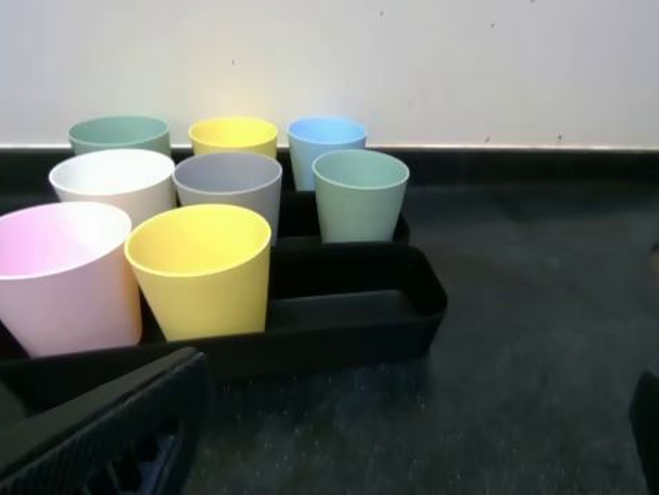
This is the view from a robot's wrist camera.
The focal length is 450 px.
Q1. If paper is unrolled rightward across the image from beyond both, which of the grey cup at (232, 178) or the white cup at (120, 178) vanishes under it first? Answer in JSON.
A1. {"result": "the white cup"}

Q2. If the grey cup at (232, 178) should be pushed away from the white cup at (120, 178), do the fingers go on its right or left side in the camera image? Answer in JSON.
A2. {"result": "left"}

